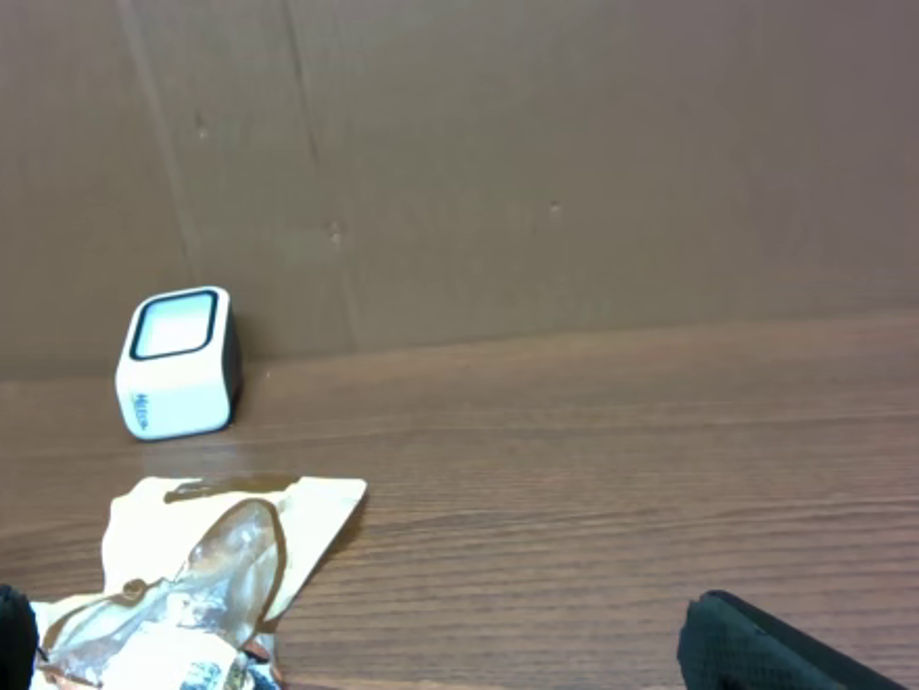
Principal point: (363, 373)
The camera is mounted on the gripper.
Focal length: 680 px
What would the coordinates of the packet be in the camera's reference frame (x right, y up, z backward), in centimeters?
(-8.8, -13.0, -28.7)
